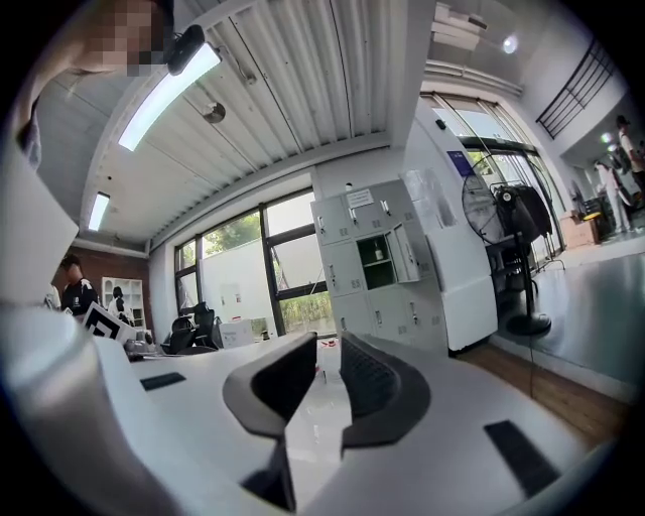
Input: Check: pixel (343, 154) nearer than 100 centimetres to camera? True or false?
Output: false
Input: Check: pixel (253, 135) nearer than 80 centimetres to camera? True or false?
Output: false
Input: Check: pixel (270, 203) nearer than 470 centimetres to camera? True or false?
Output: true
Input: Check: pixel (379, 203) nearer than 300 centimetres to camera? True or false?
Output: true
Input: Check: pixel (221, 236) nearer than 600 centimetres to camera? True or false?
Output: true
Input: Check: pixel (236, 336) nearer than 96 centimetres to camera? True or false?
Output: false
